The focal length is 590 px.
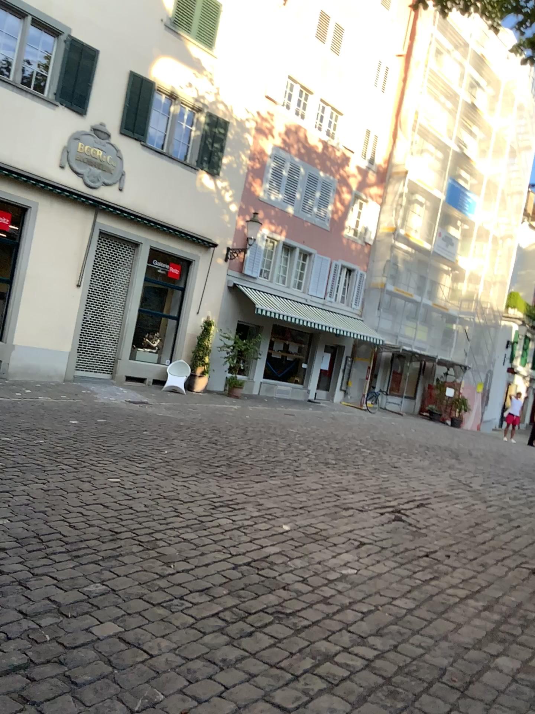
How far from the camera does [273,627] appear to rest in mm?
2883

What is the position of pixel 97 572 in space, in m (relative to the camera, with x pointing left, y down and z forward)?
(0.95, 1.25, 3.33)

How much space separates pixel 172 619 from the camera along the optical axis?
2865 millimetres

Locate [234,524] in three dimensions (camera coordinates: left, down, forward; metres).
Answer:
(0.25, 1.36, 4.60)

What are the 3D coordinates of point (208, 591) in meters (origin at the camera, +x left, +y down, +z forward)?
(0.32, 1.33, 3.26)

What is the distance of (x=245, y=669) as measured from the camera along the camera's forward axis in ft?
8.09

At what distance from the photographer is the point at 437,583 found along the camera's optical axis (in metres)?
3.71

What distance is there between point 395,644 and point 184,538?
1.77m

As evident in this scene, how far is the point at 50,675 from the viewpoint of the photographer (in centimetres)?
229

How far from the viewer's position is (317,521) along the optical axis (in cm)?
494

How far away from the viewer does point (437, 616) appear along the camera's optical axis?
3199 mm

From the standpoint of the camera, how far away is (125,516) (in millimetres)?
4492

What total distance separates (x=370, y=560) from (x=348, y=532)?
65cm

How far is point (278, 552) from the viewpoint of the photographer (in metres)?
4.07
